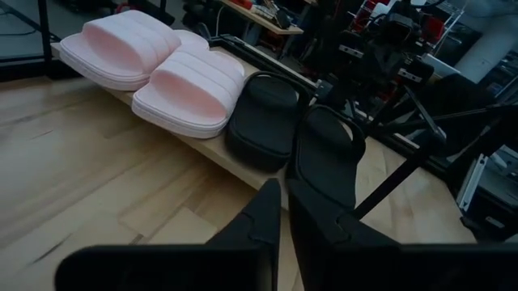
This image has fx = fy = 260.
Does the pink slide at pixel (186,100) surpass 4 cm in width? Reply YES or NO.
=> YES
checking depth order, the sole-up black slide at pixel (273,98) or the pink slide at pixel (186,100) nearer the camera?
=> The pink slide
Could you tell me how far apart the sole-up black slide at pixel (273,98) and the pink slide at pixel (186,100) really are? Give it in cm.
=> Roughly 14.9 cm
